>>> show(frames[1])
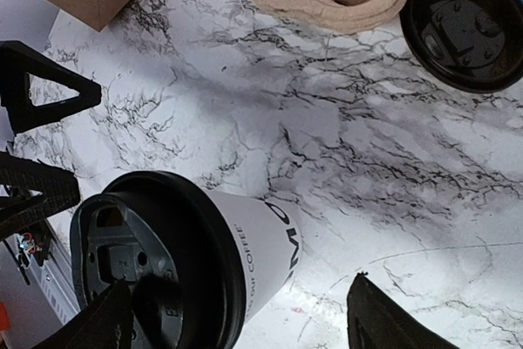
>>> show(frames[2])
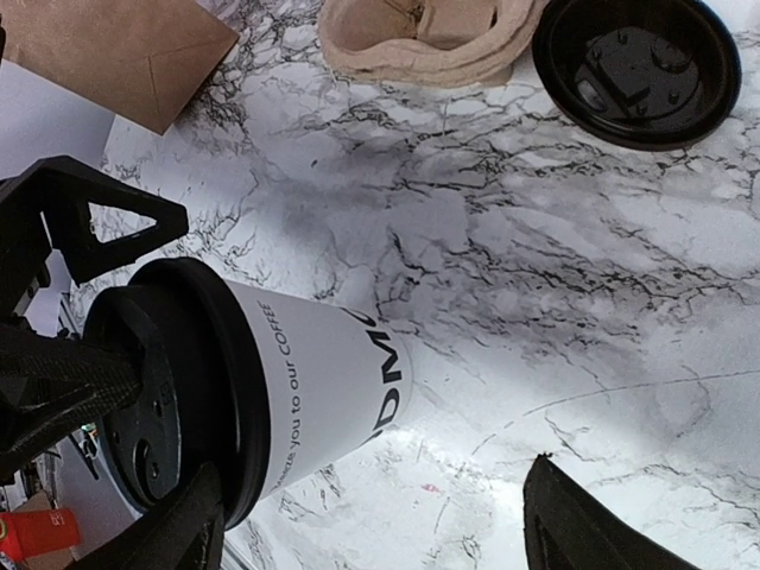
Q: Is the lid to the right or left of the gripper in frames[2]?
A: Right.
